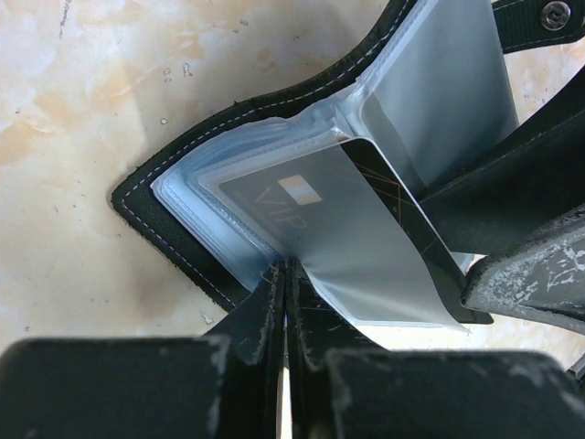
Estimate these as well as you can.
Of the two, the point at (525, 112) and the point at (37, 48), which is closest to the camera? Between the point at (525, 112) and the point at (37, 48), the one more in the foreground is the point at (37, 48).
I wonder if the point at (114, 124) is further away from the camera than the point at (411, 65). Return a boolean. True
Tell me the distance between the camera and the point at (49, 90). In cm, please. The picture puts the point at (49, 90) at a depth of 11.1 cm.
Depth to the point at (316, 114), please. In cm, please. The point at (316, 114) has a depth from the camera of 9.7 cm.
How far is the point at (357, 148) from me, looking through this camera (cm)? The distance from the camera to the point at (357, 148) is 9.5 cm.
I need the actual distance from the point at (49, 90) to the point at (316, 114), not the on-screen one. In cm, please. The vector from the point at (49, 90) to the point at (316, 114) has a length of 7.7 cm.
